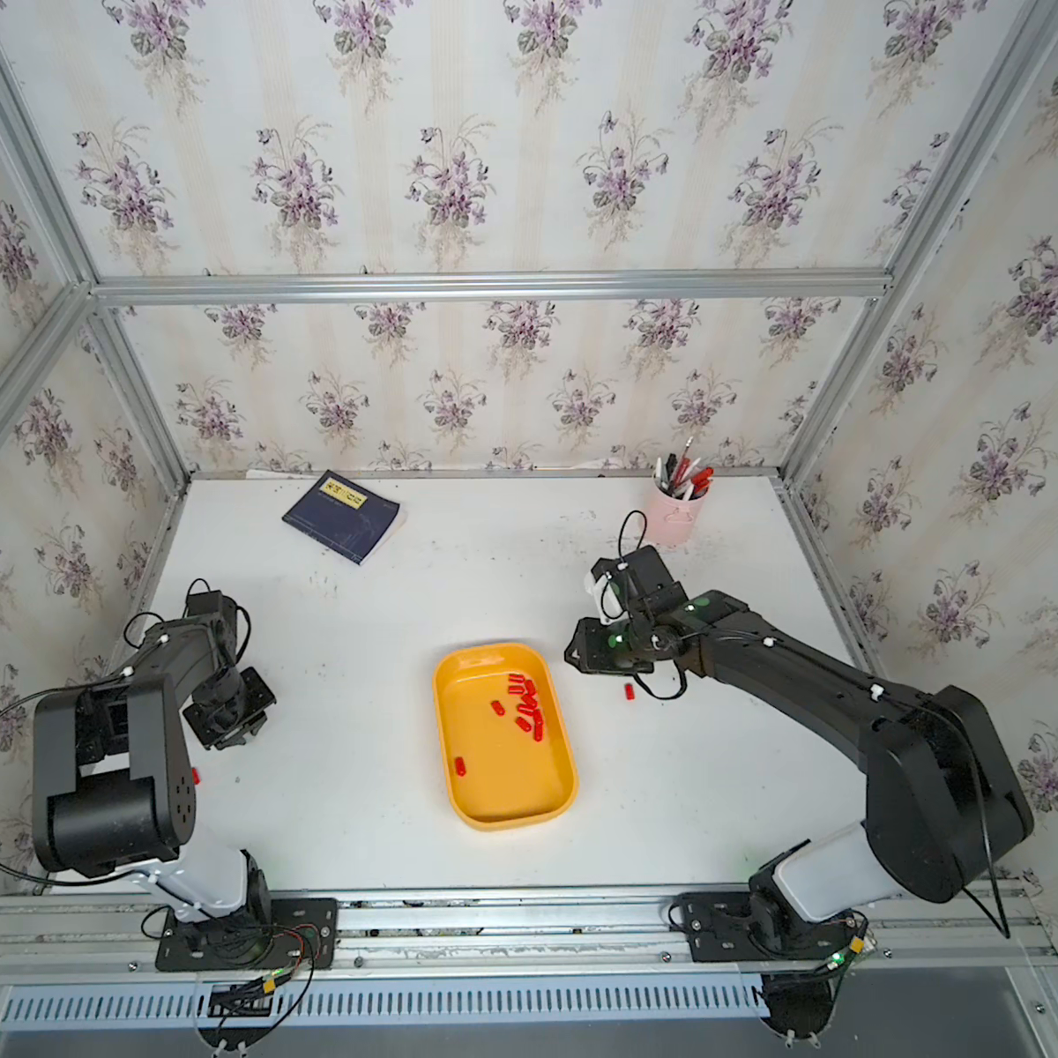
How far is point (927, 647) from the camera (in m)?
0.947
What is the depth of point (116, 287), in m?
0.950
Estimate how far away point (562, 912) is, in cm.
76.5
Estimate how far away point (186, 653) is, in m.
0.604
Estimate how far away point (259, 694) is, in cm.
83.9
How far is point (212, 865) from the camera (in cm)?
59.1
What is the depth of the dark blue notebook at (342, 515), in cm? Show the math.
Real span: about 12.8 cm
Edge pixels: (325, 545), (360, 485)
Span in the image = sqrt((360 - 325)^2 + (545 - 485)^2) = 69 px
Focal length: about 640 px
Depth = focal length * real span / span in the image = 640 * 12.8 / 69 = 118.7 cm
